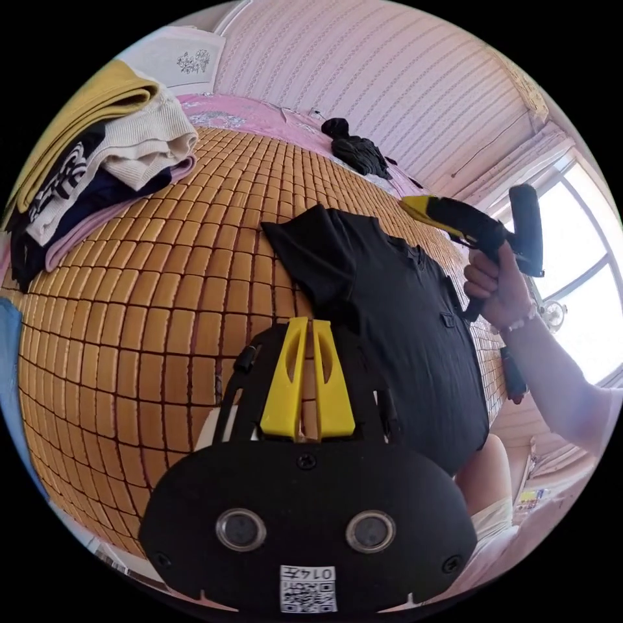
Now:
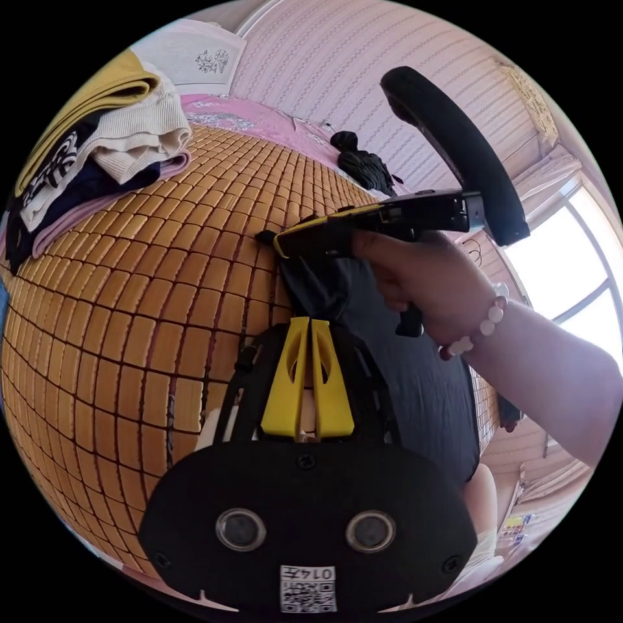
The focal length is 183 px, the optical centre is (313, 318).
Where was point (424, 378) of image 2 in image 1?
[430, 349]
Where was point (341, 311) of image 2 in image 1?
[350, 292]
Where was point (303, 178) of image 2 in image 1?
[303, 170]
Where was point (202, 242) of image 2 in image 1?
[223, 239]
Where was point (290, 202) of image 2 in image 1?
[295, 195]
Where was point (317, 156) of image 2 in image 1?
[312, 146]
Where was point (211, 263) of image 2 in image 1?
[235, 258]
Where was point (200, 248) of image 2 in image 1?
[222, 245]
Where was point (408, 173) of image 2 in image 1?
[401, 154]
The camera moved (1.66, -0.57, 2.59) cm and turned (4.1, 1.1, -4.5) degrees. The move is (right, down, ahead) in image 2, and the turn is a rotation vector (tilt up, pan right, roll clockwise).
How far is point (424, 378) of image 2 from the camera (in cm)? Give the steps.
In image 1: (430, 349)
Lens distortion: too large to triangulate
Depth: about 25.2 cm
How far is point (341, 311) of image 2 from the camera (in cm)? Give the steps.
In image 1: (350, 292)
Lens distortion: small
With the camera's turn undone = (350, 292) rotated by (-4.1, -1.1, 4.5) degrees = (348, 308)
Parallax in x = 348 - 341 = 7 px, too small to triangulate
Depth: about 21.0 cm
